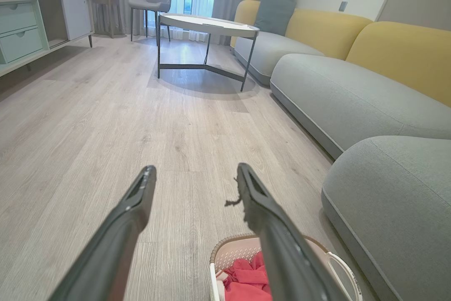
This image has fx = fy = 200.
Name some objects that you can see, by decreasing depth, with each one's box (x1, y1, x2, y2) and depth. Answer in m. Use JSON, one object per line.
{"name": "gray curtain", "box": [92, 0, 145, 35], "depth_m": 2.993}
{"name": "gray yellow sofa", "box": [231, 0, 372, 86], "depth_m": 2.134}
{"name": "round coffee table", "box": [157, 13, 259, 91], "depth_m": 1.473}
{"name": "beige laundry basket", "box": [210, 234, 362, 301], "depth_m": 0.477}
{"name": "red cloth", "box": [223, 252, 272, 301], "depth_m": 0.472}

